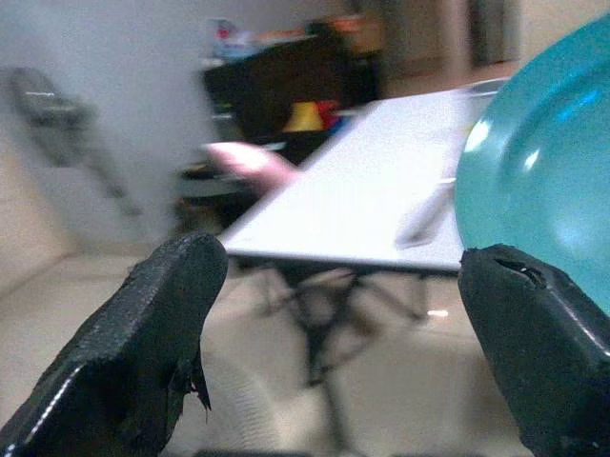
From where the picture was taken, the spot at (113, 307) is about 6.7 centimetres away.
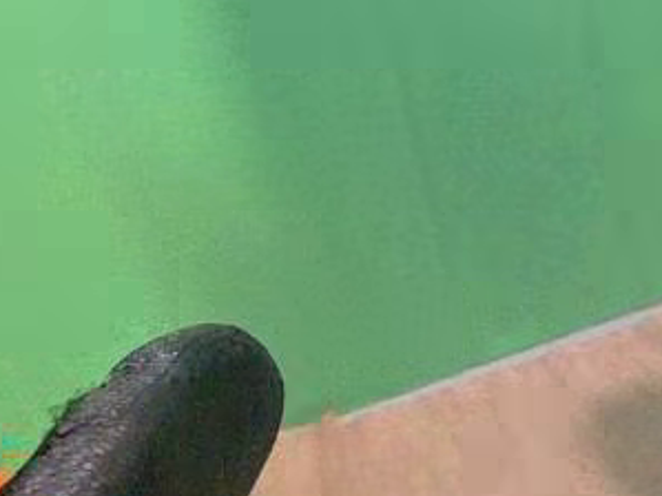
From where the picture was taken, the spot at (187, 71) is about 37.3 centimetres away.
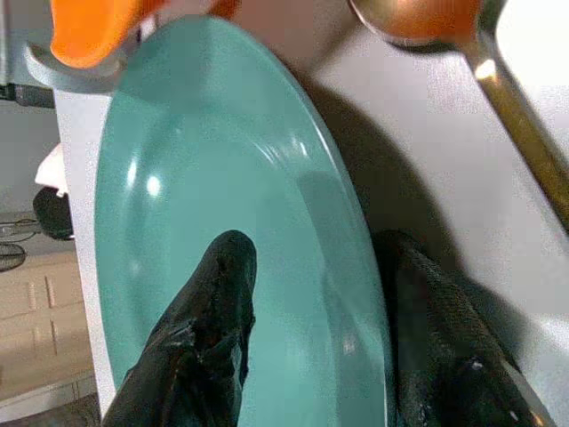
From where the picture was taken, the spot at (560, 241) is about 7.0 centimetres away.
